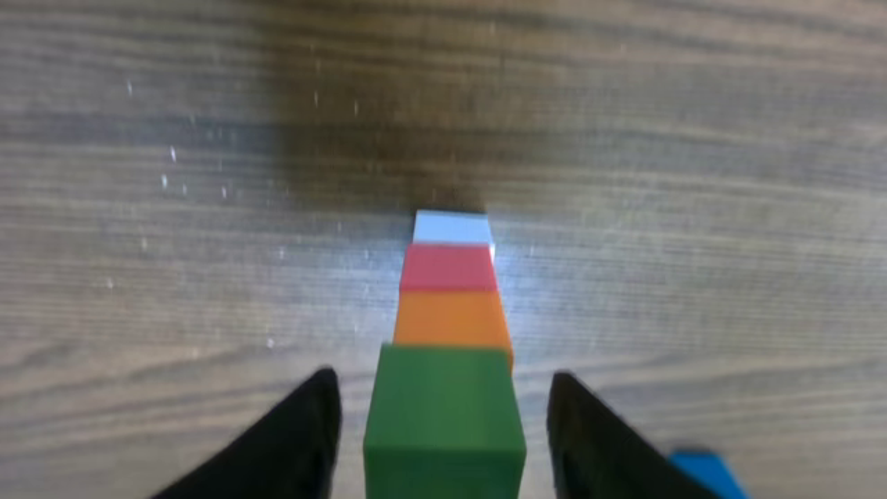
A robot must reject the incorrect claim about distance to the camera. Which does it reject: the green cube at (445, 445) is nearer or the orange cube at (445, 318) is nearer?
the orange cube is nearer

In top-left-origin pixel coordinates, would checking whether the y of the orange cube at (445, 318) is below the y of the green cube at (445, 445) numerically return true?
yes

